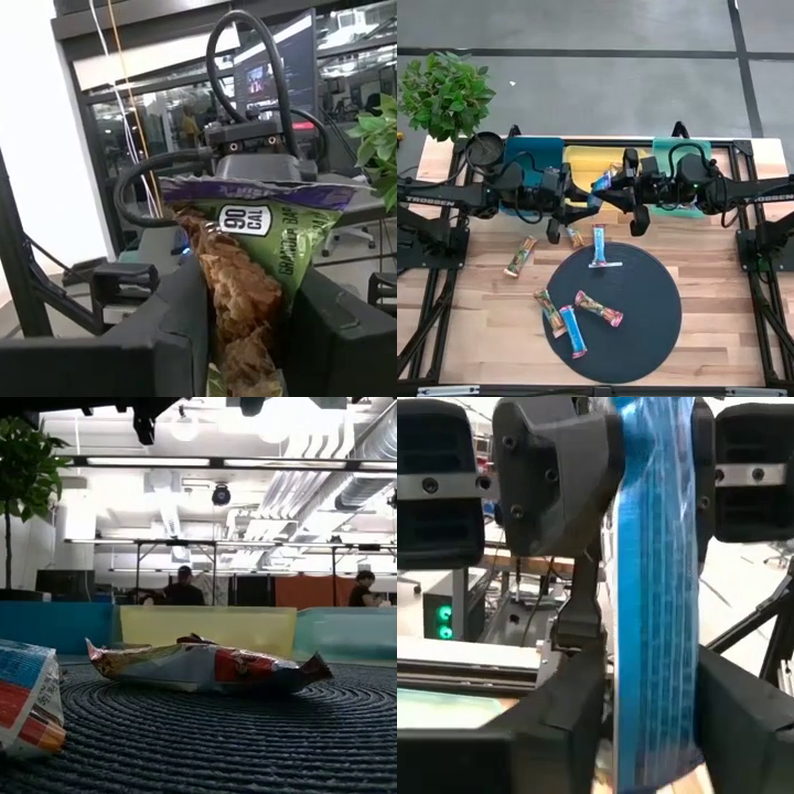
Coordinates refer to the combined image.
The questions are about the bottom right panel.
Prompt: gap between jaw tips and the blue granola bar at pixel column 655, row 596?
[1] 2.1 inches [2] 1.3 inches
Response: [2] 1.3 inches

